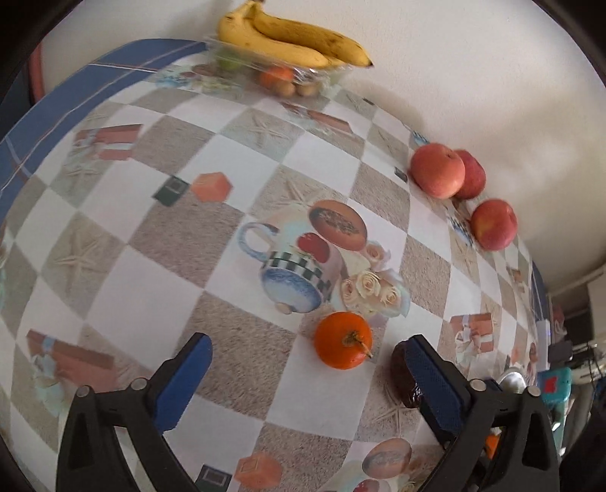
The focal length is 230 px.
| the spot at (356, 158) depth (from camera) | 23 centimetres |
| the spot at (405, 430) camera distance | 15 centimetres |
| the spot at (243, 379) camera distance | 12 centimetres |
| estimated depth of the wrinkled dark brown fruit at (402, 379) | 15 centimetres |
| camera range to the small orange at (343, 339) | 13 centimetres |
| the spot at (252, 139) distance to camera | 19 centimetres |
